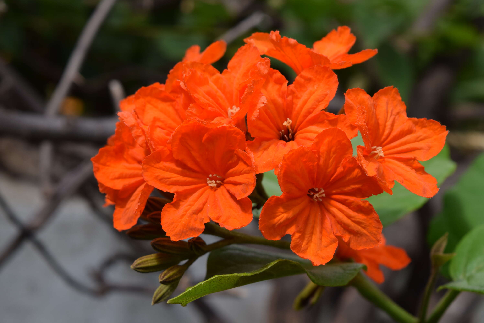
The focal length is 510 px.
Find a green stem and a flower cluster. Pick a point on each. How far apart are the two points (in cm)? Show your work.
Green stem: pixel (242, 237), depth: about 16.5 cm
Flower cluster: pixel (268, 135), depth: about 15.0 cm
Offset in the image plane: about 3.3 cm
Depth offset = 16.5 - 15.0 = 1.5 cm
Distance = sqrt(offset in the image plane^2 + depth offset^2) = sqrt(3.3^2 + 1.5^2) = 3.6 cm
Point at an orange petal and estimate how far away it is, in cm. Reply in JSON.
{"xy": [286, 51], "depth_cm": 16.2}
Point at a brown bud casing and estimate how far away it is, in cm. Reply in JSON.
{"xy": [156, 262], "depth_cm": 16.1}
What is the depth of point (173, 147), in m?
0.146
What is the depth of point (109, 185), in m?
0.162
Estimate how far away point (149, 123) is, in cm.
15.8
